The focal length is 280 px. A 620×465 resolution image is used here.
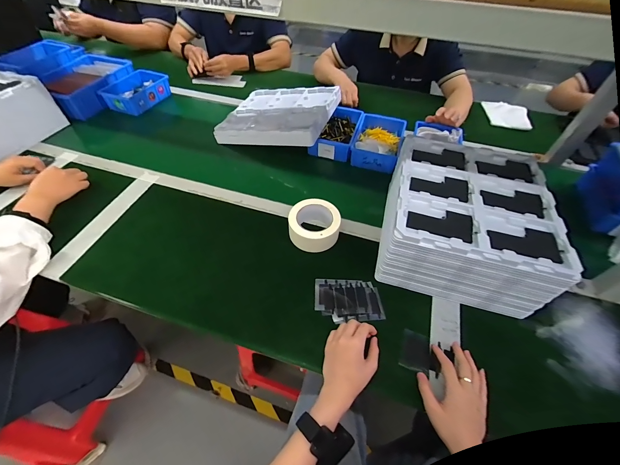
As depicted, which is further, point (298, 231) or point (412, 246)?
point (298, 231)

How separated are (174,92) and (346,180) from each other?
29.24 inches

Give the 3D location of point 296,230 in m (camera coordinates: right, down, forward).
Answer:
(-0.028, -0.004, 0.569)

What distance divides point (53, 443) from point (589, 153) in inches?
66.57

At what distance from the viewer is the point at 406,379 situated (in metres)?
0.440

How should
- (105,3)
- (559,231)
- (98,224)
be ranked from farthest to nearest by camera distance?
(105,3) → (98,224) → (559,231)

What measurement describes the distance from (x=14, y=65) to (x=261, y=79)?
2.599 feet

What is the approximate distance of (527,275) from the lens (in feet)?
1.422

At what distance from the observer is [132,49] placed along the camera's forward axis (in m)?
1.233

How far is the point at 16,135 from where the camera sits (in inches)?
28.75

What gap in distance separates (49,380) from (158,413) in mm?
576

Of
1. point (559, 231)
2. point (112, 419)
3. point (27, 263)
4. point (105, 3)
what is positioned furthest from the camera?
point (105, 3)

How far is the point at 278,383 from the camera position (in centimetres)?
95.4

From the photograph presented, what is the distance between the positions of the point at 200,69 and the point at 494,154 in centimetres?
103.8

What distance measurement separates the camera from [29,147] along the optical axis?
757 millimetres

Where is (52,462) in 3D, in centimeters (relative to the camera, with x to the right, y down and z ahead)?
(-75.4, 67.3, 80.7)

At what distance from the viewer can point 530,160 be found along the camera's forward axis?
1.891ft

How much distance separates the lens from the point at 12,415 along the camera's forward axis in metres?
0.554

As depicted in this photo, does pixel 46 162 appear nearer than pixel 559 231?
No

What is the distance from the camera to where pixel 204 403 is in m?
1.048

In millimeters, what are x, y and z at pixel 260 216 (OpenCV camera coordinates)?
(-115, -37, 649)

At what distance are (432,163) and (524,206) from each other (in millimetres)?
182

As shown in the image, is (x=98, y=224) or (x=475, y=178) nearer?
(x=475, y=178)
